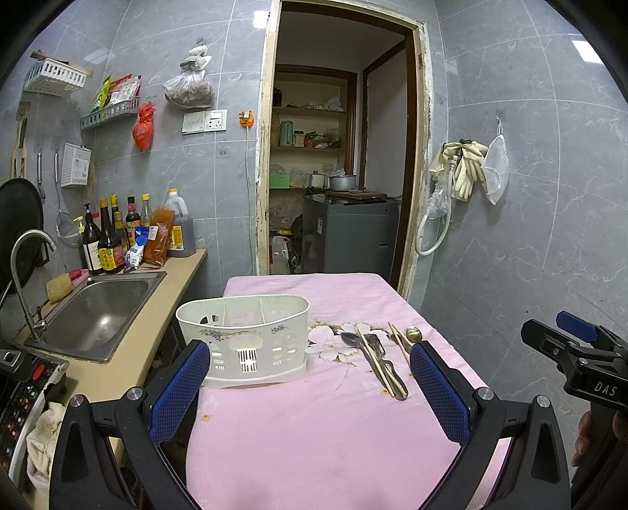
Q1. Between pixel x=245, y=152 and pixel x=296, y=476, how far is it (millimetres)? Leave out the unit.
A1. 932

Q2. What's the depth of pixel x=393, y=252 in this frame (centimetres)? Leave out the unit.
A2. 155.3

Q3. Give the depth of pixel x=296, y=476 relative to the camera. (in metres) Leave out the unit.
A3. 0.206

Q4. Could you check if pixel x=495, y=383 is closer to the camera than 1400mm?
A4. Yes

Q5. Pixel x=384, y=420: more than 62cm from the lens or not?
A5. No

